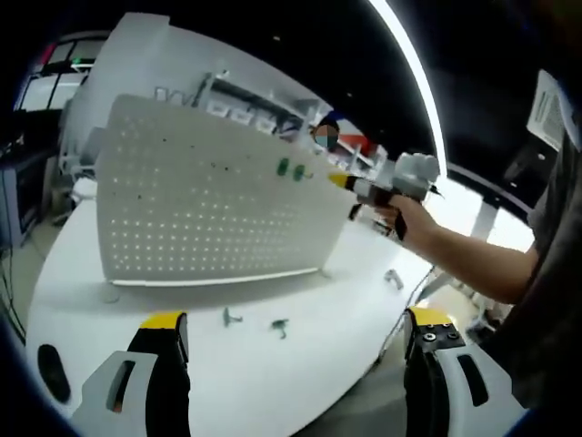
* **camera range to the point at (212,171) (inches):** 13.0
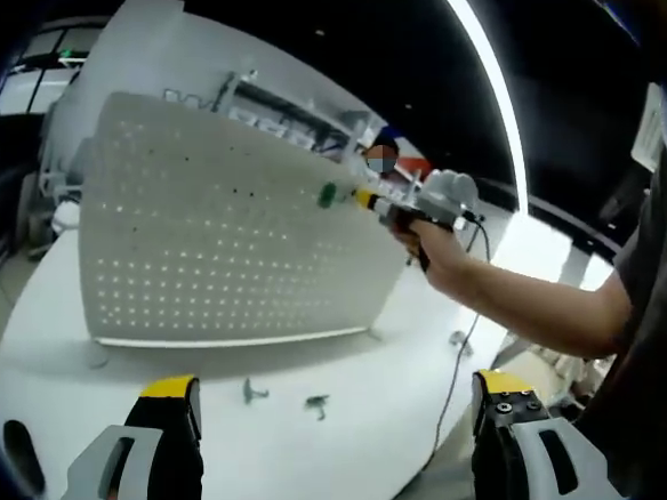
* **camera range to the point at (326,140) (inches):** 121.0
